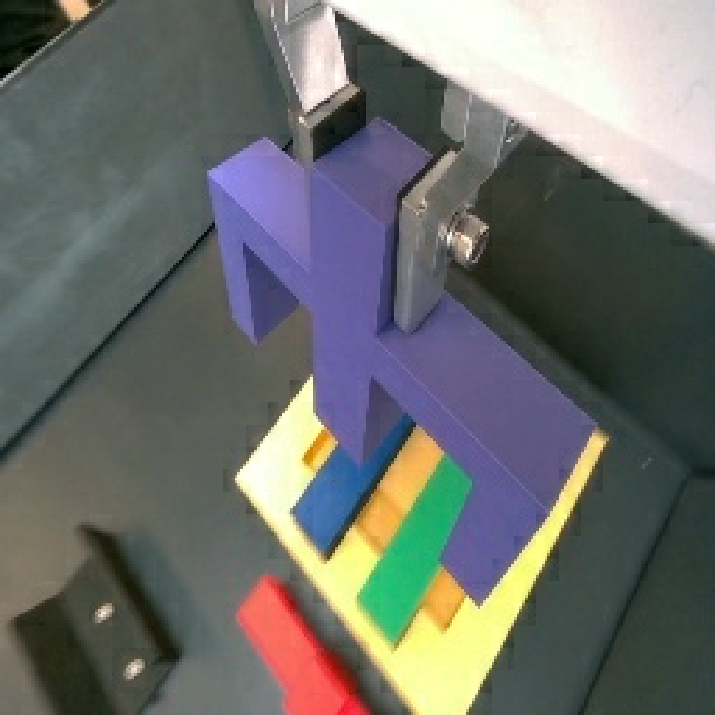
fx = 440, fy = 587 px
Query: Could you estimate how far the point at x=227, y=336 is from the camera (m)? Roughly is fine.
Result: 0.50 m
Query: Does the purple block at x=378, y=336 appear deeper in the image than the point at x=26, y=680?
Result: No
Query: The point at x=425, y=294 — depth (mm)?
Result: 126 mm
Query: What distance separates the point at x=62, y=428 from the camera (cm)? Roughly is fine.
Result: 47 cm
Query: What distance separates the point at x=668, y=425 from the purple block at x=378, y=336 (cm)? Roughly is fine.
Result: 40 cm
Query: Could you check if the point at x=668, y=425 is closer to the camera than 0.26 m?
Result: No
